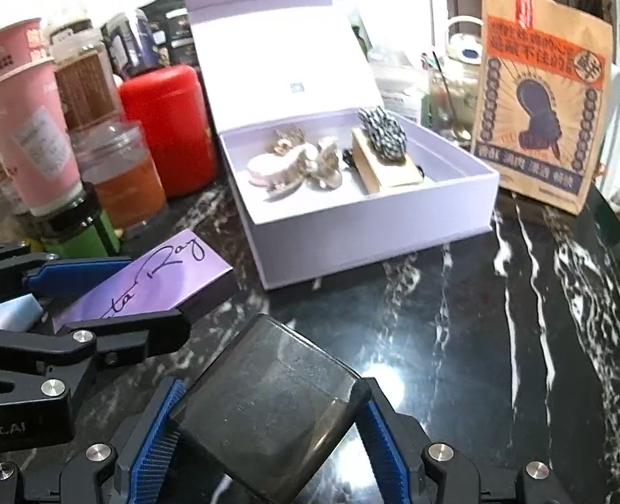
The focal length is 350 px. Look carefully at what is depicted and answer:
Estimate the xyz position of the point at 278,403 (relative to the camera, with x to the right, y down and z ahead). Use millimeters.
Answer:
(-8, 39, 84)

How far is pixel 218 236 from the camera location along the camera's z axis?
1.070 feet

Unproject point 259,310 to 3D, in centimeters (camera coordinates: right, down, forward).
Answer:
(-3.6, 4.2, 24.7)

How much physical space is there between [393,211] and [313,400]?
0.20m

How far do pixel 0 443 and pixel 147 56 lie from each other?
17.62 inches

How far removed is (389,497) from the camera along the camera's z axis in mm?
71

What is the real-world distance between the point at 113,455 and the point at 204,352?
6.23 inches

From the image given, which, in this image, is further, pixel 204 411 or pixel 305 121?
pixel 305 121

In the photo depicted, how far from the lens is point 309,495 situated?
14.2 centimetres

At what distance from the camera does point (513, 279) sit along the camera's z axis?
253mm

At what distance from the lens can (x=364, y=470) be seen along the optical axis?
152mm

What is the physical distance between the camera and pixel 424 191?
0.26 meters

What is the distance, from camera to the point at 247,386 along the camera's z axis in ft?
0.29

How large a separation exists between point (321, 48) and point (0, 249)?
445mm

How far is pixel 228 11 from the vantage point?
0.41 metres

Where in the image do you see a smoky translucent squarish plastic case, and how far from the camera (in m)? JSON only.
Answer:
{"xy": [272, 408], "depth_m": 0.083}

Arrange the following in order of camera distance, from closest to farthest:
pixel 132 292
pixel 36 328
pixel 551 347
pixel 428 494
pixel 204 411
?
pixel 428 494, pixel 204 411, pixel 132 292, pixel 551 347, pixel 36 328

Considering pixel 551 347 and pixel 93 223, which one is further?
pixel 93 223
